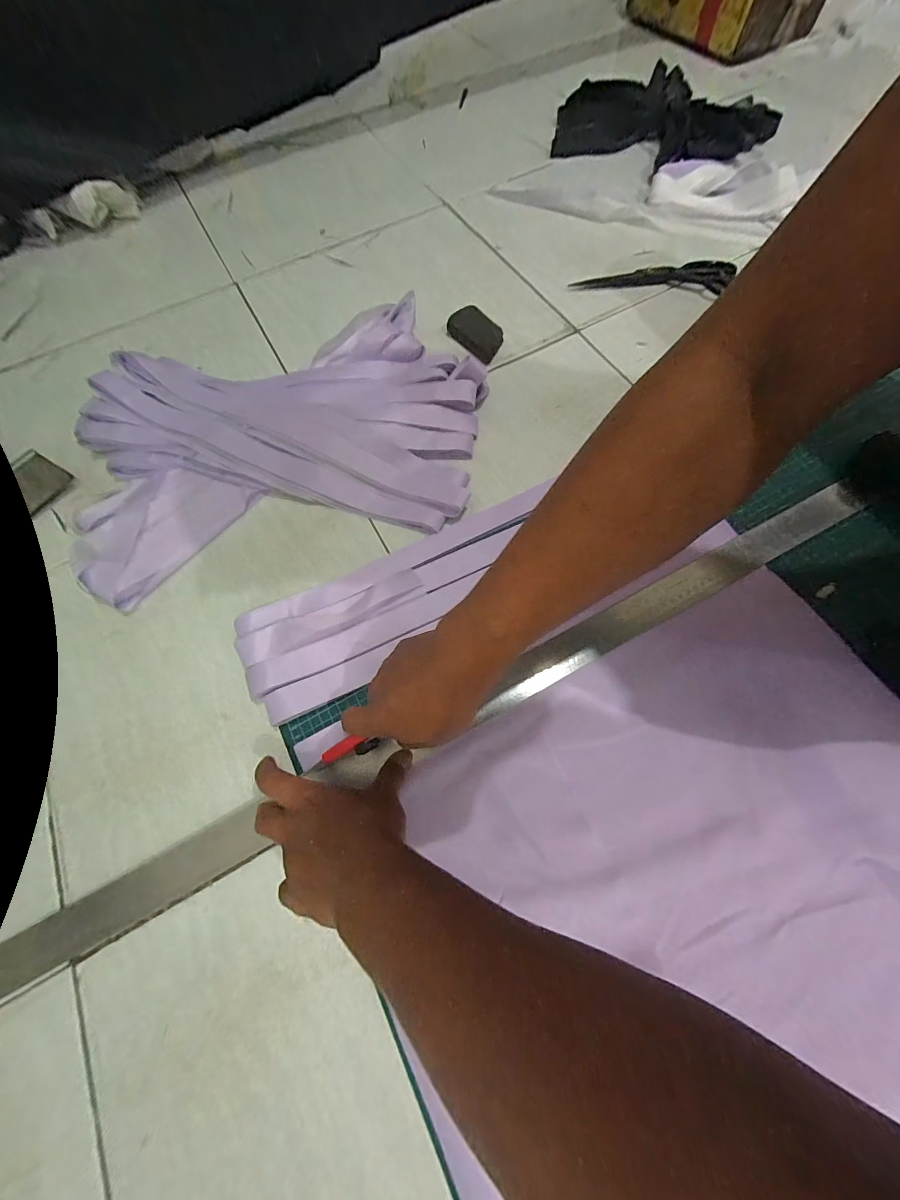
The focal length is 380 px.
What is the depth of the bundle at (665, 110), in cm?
71.8
